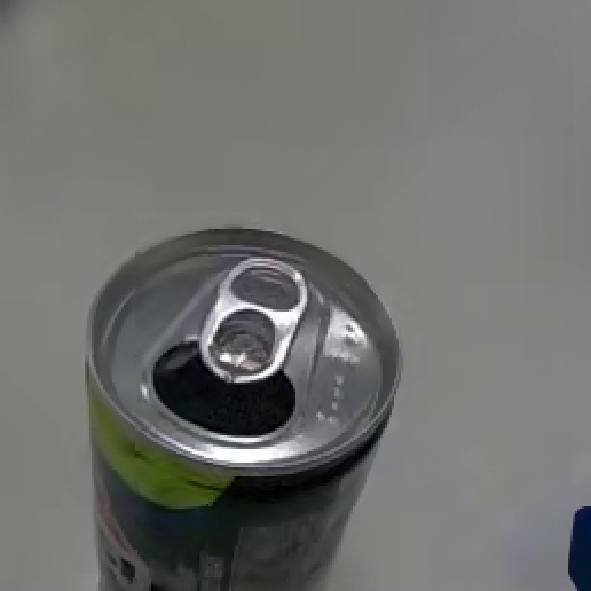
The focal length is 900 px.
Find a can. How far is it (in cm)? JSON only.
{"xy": [241, 470], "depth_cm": 13.5}
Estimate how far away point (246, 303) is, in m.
0.15
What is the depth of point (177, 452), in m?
0.14
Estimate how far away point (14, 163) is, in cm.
33.1
